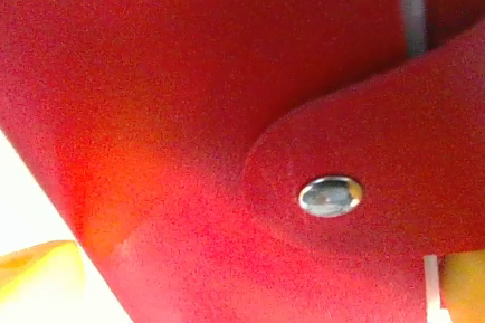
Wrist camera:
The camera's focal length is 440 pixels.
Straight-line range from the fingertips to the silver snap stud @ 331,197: 0.027 metres.
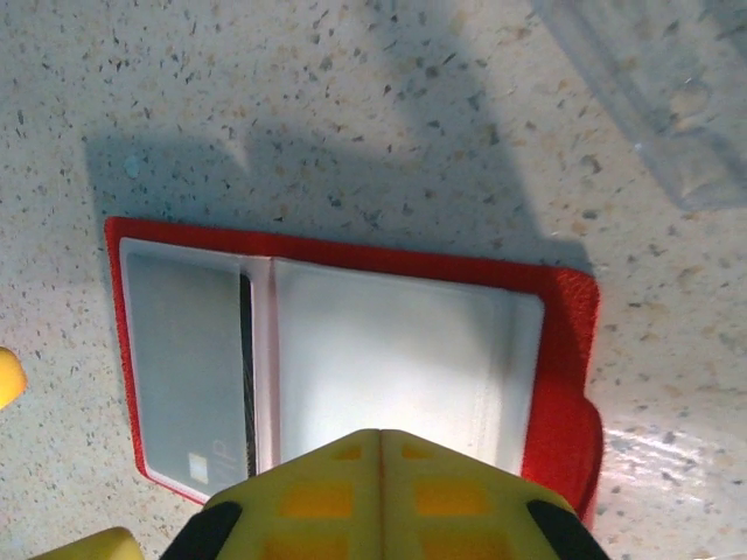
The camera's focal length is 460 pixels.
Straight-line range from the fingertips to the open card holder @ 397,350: 0.031 metres.
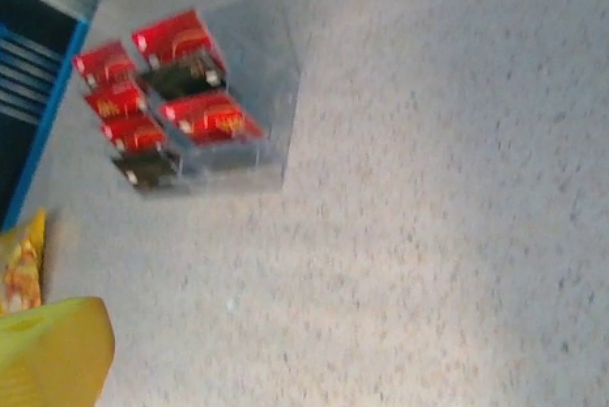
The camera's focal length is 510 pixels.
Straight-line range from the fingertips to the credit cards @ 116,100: 0.440 metres.
